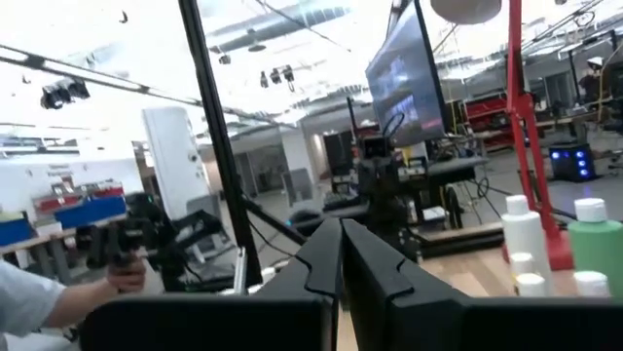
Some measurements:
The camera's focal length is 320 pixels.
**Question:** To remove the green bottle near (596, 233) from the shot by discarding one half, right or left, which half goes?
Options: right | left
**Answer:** right

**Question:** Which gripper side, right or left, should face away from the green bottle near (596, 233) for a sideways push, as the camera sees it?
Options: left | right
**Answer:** left

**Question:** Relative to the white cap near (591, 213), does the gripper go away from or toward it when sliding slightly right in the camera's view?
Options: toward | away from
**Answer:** toward

